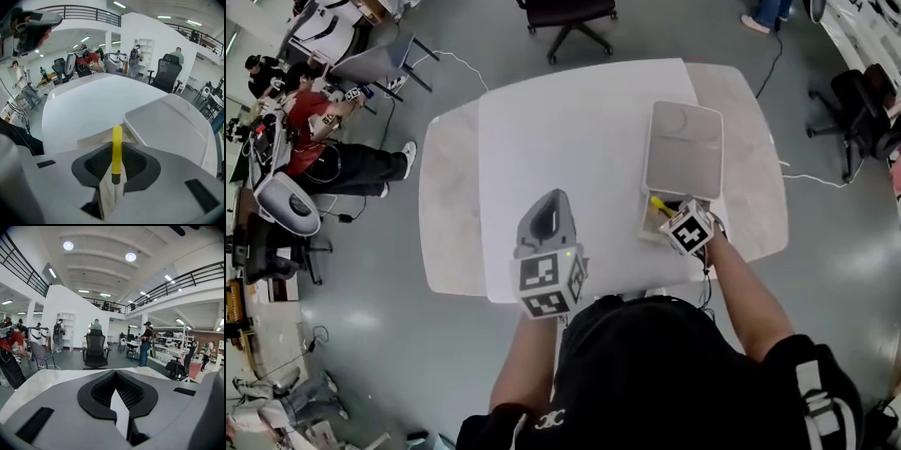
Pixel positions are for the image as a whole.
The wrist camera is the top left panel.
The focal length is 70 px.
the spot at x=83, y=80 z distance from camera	57.8 cm.
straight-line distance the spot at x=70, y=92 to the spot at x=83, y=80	24.3 cm.
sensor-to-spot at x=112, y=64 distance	140.1 cm.
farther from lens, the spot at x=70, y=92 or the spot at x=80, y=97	The spot at x=70, y=92.
